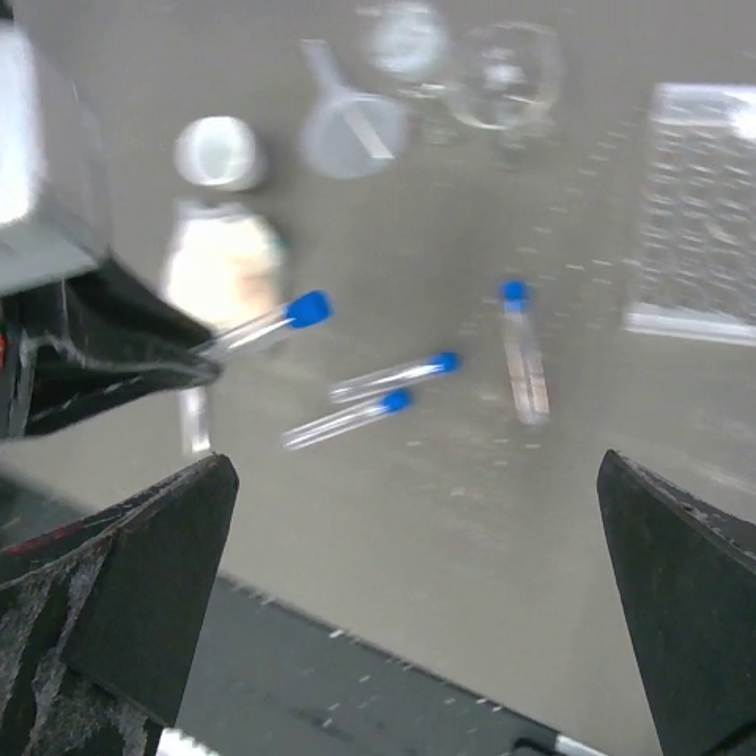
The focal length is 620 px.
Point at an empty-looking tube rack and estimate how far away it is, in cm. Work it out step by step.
Pixel: (720, 213)
Edge pixels: (703, 338), (736, 85)
Apparent size = √((736 − 703)² + (338 − 85)²) = 255 px
True size ≈ 15.0 cm
Distance from the camera = focal length × true size / apparent size = 620 × 15.0 / 255 = 36.5 cm
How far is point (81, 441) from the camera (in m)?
0.465
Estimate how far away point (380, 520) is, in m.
0.402
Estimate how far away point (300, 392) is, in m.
0.420
